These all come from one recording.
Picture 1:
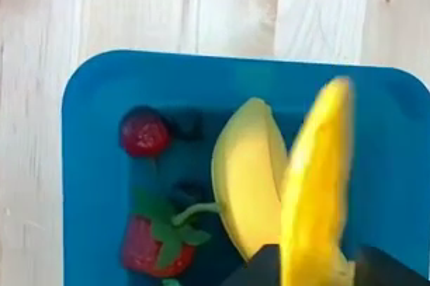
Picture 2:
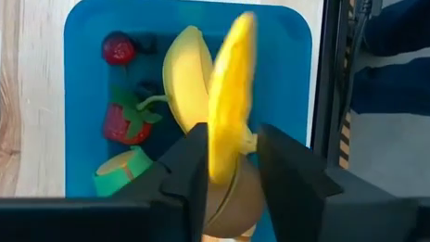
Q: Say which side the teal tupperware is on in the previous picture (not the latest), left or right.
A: right
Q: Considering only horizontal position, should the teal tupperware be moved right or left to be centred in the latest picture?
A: left
